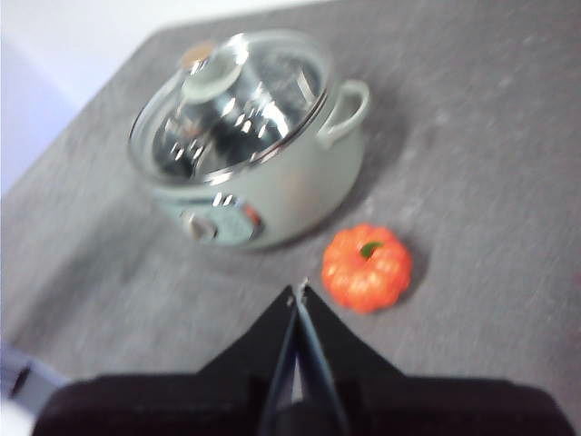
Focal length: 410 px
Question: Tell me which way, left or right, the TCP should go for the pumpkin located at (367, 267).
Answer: right

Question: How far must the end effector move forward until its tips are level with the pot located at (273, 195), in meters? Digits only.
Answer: 0.254

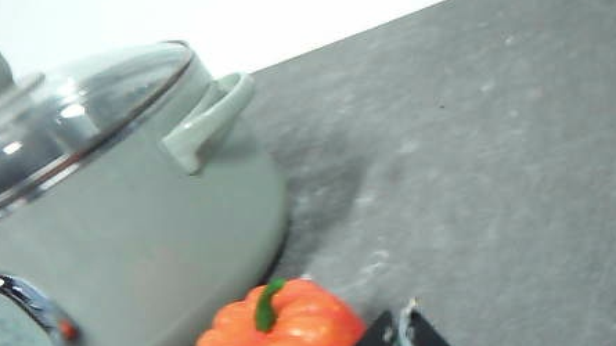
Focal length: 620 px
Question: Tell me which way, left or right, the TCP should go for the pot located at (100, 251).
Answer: left

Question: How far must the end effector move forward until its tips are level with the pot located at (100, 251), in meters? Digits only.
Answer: 0.168

